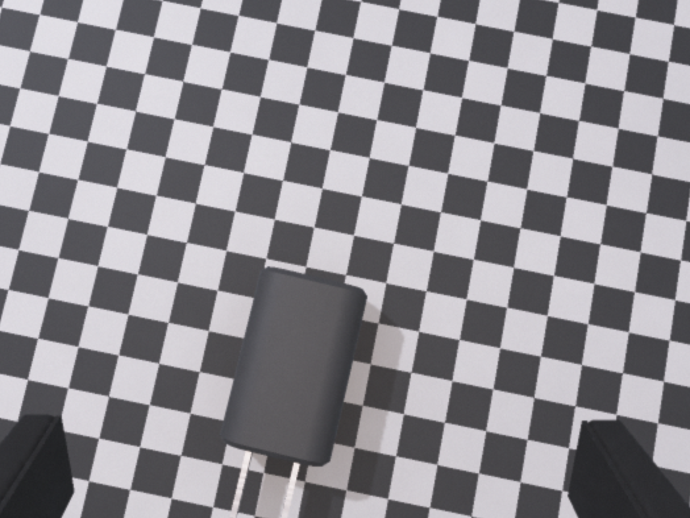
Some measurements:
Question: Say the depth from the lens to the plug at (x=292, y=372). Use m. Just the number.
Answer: 0.162

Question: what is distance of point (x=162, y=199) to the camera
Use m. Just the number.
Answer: 0.187

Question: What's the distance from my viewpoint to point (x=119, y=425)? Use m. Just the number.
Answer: 0.179

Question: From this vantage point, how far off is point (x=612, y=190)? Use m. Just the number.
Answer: 0.193

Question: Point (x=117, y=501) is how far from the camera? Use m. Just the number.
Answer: 0.176

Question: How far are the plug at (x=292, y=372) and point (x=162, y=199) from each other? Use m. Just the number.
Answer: 0.065

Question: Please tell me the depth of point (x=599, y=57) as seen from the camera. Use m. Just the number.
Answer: 0.198

